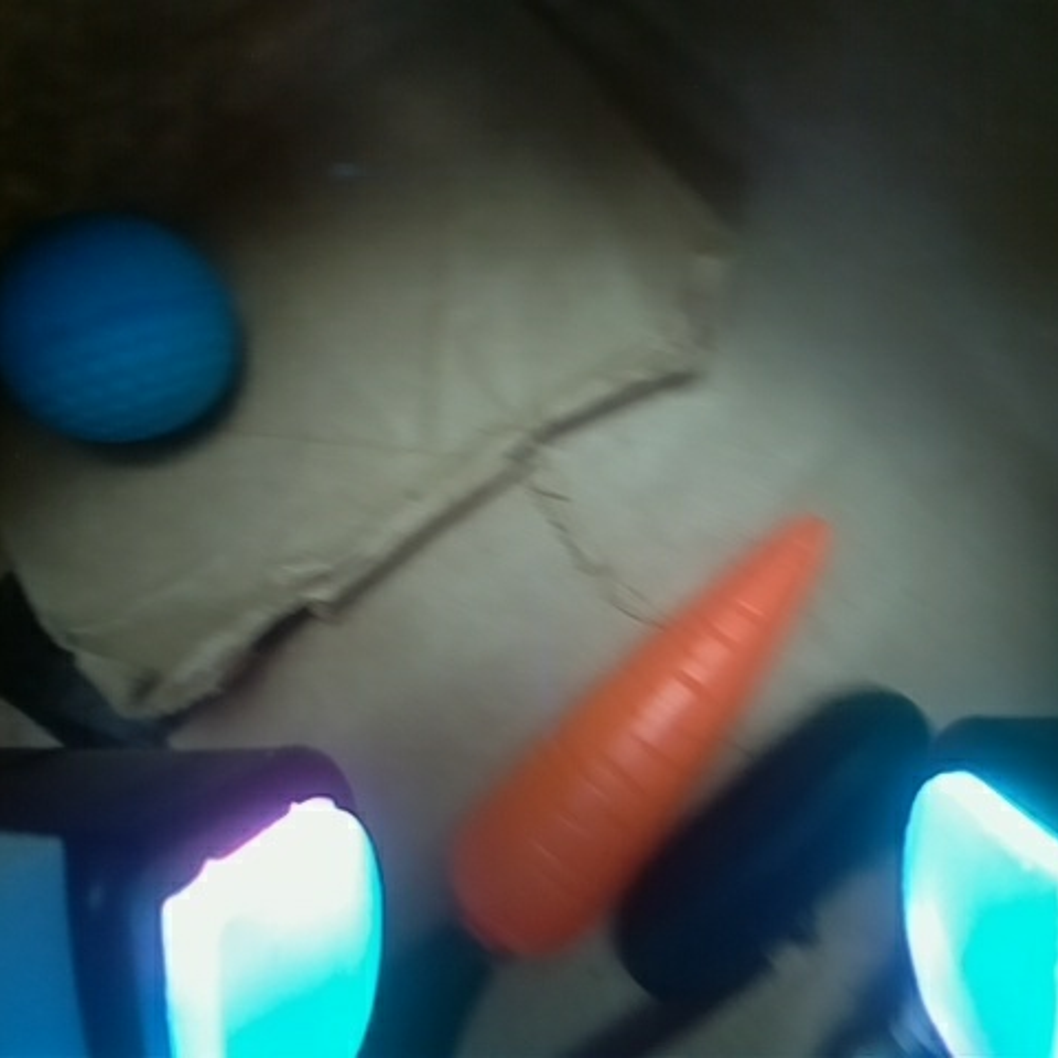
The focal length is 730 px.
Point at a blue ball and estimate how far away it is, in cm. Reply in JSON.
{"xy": [113, 325], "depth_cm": 11.4}
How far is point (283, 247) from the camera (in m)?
0.146
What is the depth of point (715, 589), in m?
0.137
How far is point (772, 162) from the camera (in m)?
0.141
